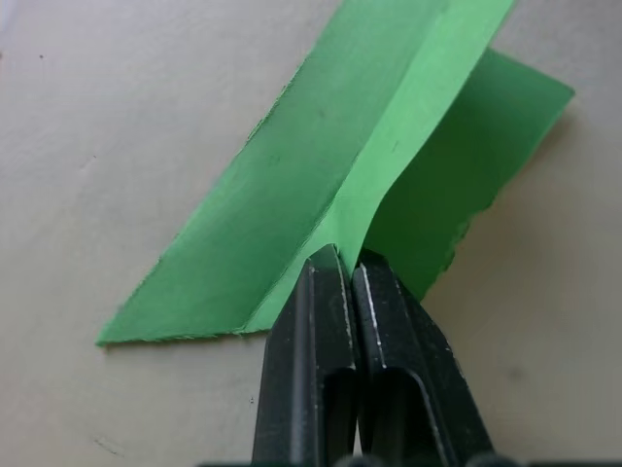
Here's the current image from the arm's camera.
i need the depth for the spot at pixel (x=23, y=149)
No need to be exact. Around 0.14 meters.
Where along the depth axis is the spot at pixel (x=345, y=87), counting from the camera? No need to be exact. Around 0.13 meters.
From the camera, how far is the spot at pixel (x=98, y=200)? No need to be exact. Around 0.13 meters.
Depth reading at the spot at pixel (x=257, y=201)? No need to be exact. Around 0.12 meters.
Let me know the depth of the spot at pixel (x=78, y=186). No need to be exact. Around 0.13 meters.
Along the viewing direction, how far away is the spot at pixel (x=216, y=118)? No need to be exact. Around 0.13 meters.
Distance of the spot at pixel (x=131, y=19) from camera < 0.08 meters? Nope.
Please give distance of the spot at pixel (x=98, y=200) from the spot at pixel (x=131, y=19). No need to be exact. Around 0.08 meters.
